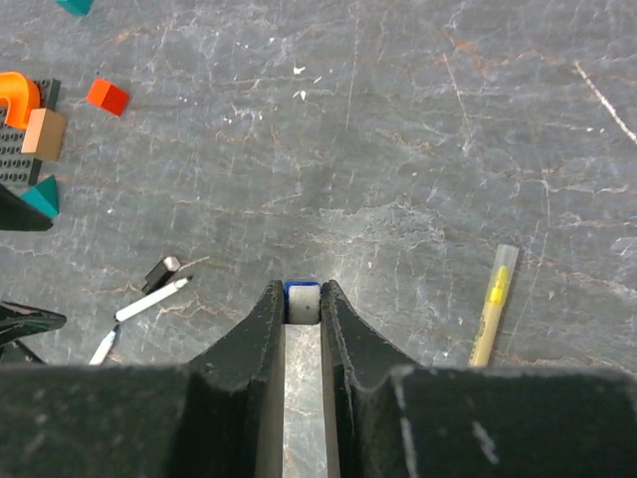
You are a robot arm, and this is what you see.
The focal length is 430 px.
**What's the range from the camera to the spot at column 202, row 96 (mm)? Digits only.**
405

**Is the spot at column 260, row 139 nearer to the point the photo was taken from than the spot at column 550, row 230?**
nope

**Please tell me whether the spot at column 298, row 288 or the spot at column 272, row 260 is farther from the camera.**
spot at column 272, row 260

